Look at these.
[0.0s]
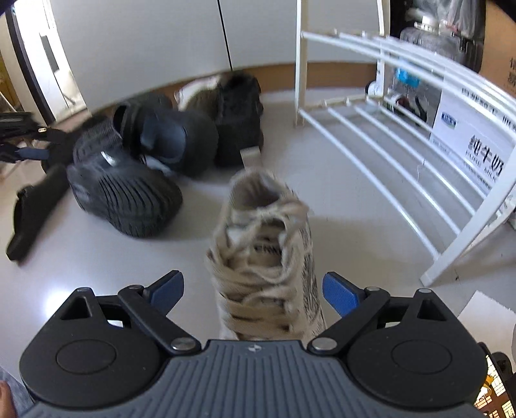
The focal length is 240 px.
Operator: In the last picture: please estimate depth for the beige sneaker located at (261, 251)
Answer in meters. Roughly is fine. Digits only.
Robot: 0.17
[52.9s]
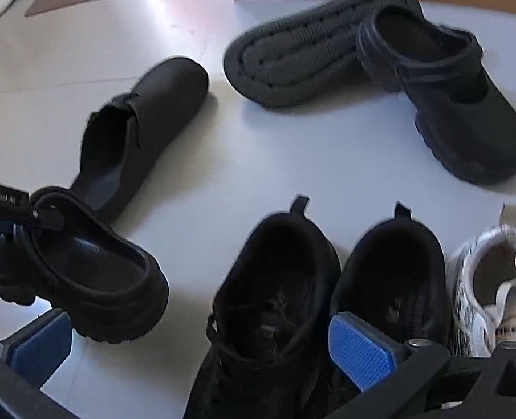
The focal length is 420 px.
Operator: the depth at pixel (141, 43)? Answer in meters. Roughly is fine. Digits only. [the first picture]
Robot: 0.47
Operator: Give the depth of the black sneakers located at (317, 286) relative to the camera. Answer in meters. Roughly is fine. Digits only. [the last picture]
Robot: 0.35
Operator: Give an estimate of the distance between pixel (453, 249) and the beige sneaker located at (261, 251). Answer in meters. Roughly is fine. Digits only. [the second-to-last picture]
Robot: 0.20
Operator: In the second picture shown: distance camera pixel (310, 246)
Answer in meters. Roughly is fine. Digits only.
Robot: 0.36
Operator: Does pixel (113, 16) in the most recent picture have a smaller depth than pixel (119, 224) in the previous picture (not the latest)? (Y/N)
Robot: N
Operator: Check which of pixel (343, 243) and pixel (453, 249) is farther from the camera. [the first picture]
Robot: pixel (343, 243)
